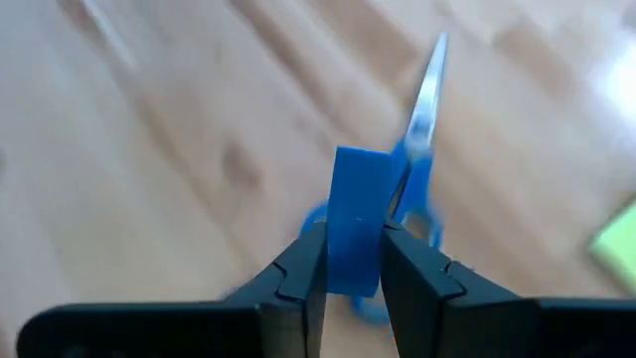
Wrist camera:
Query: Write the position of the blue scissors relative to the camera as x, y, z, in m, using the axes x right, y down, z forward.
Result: 0.050, 0.016, 0.186
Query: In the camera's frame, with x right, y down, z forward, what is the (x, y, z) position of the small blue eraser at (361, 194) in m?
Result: 0.011, 0.004, 0.098
